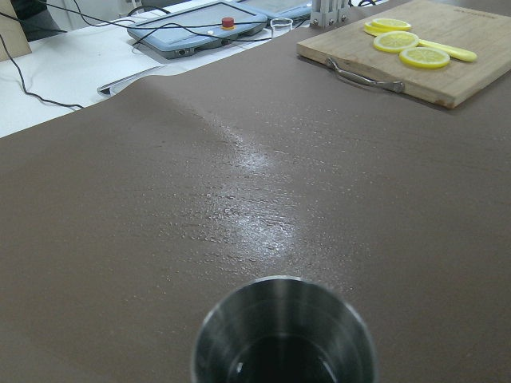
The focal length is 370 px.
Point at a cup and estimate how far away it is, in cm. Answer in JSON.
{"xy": [283, 330], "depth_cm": 13.1}
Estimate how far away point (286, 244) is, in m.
0.27
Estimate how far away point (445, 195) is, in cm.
30.6
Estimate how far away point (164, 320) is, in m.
0.23
